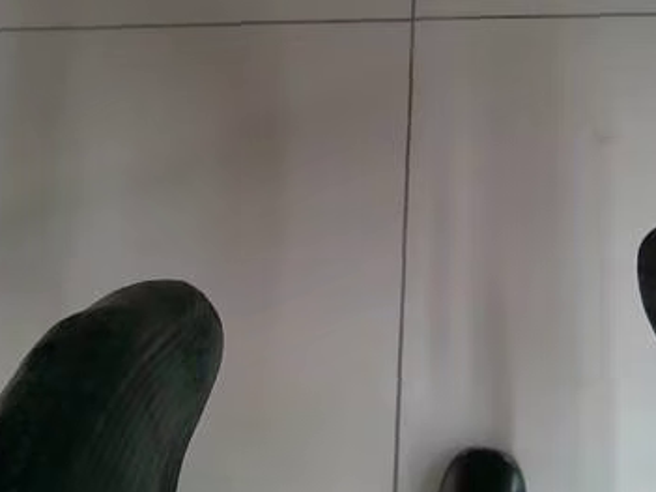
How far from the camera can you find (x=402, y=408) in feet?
2.080

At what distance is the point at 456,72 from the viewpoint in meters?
0.675

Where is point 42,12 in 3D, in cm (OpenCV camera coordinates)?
(-30.9, -25.3, 81.6)

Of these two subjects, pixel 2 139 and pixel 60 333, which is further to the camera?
pixel 2 139

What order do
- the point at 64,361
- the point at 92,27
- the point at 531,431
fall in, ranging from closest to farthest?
the point at 64,361
the point at 531,431
the point at 92,27

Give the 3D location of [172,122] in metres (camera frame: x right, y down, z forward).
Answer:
(-0.159, -0.127, 0.775)

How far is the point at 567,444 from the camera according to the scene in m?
0.602

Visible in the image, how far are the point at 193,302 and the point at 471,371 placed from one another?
1.808 ft

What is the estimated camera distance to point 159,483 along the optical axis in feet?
0.270

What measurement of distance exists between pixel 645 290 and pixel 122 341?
7.0cm

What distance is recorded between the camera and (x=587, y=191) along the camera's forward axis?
63.0cm

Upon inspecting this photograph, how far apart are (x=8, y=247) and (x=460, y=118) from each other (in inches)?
18.39

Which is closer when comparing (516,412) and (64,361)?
(64,361)

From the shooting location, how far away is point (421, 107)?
26.66 inches

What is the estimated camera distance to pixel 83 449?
6.7 cm

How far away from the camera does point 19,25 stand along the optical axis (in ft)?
2.678

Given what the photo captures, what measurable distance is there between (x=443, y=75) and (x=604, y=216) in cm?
19.0
